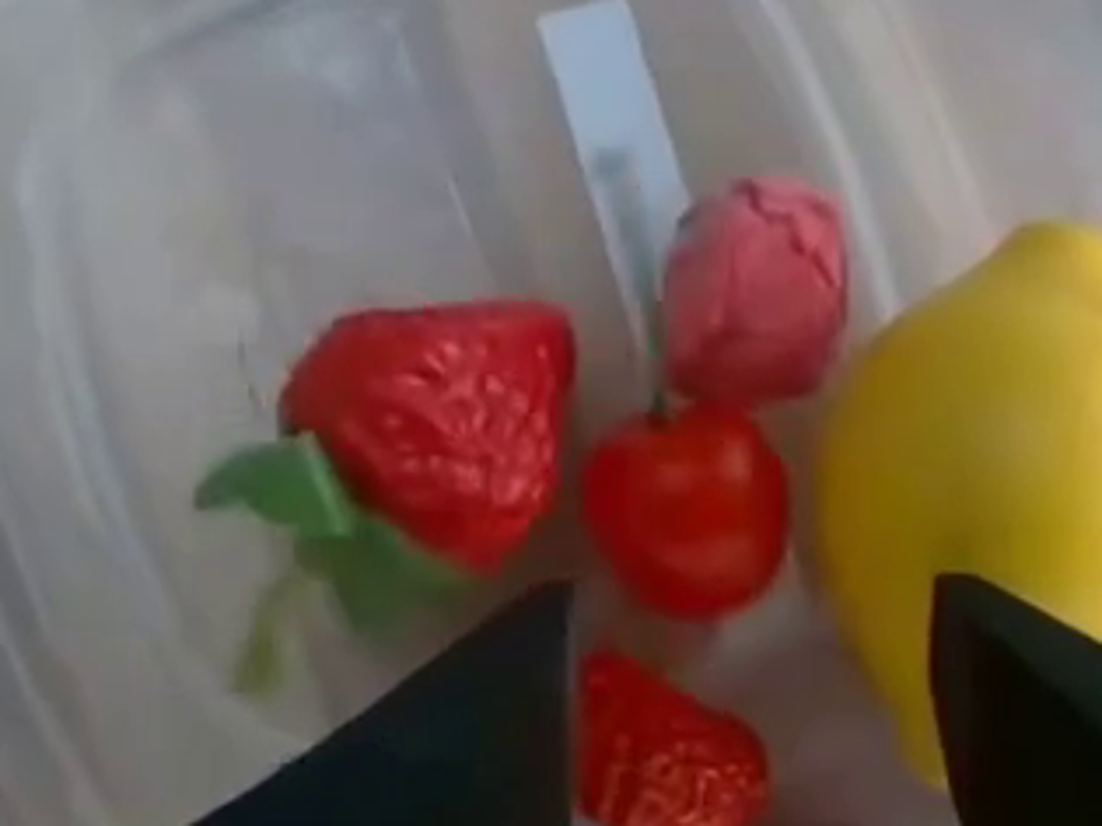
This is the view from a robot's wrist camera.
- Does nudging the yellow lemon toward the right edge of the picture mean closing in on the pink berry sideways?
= no
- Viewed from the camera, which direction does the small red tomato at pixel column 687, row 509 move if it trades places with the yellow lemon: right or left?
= right
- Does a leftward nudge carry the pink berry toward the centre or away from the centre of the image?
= toward the centre
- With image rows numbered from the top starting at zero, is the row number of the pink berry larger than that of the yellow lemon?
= no
